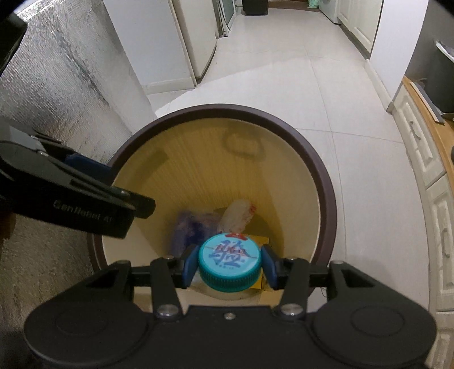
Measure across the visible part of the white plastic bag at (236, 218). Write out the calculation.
Real size ≈ 5.0 cm
Endpoints: (224, 212), (247, 223)
Apparent size = √((247 − 224)² + (223 − 212)²) = 25 px
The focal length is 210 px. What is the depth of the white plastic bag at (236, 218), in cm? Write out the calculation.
Distance from the camera = focal length × real size / apparent size = 210 × 5.0 / 25 = 42.0 cm
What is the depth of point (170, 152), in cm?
27.5
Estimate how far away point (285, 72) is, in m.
1.042
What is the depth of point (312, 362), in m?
0.035
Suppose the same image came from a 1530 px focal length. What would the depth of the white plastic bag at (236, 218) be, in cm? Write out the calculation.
Distance from the camera = focal length × real size / apparent size = 1530 × 5.0 / 25 = 306.0 cm
